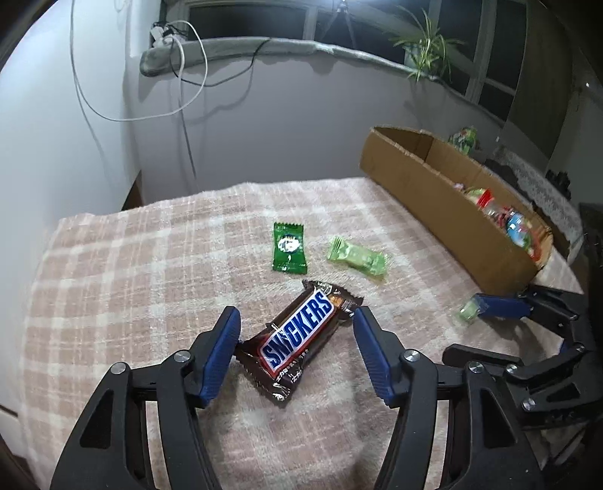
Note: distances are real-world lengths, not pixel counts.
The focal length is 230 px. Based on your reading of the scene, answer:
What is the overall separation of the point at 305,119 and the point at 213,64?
0.288 meters

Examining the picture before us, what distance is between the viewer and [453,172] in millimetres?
299

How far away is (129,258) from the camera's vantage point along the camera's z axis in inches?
5.91

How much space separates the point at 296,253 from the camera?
0.169m

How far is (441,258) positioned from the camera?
0.636 feet

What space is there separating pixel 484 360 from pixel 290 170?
65.7 cm

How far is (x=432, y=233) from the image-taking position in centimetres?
21.5

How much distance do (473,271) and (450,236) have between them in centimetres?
4.2

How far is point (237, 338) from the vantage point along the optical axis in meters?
0.110

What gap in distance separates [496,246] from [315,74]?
0.566 metres

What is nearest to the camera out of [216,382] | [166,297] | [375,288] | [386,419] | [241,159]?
[216,382]

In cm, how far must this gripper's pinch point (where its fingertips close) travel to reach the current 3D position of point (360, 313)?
3.8

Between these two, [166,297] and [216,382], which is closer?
[216,382]

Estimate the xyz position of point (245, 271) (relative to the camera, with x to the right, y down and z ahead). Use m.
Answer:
(-0.037, 0.014, 0.158)

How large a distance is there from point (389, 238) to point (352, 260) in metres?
0.056

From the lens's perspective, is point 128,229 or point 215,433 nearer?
point 215,433

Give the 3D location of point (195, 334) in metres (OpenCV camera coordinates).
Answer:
(-0.061, 0.050, 0.122)

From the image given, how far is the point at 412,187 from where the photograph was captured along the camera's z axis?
21.7 cm

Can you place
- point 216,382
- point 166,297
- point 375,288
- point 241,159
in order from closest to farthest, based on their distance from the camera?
point 216,382 < point 166,297 < point 375,288 < point 241,159

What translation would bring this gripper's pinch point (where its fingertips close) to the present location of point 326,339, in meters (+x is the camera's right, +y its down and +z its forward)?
(0.017, 0.019, 0.001)

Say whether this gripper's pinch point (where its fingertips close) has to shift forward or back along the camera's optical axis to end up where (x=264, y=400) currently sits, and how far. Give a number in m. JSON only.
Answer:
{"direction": "back", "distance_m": 0.028}

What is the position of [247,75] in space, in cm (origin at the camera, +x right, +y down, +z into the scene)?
(-12.0, -41.8, 42.9)

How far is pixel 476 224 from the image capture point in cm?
15.8

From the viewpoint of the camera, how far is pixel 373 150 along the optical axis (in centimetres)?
25.2

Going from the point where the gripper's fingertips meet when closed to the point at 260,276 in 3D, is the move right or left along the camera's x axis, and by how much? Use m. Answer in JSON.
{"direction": "left", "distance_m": 0.025}

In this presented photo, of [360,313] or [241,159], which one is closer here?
[360,313]

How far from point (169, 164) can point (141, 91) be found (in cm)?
22.7
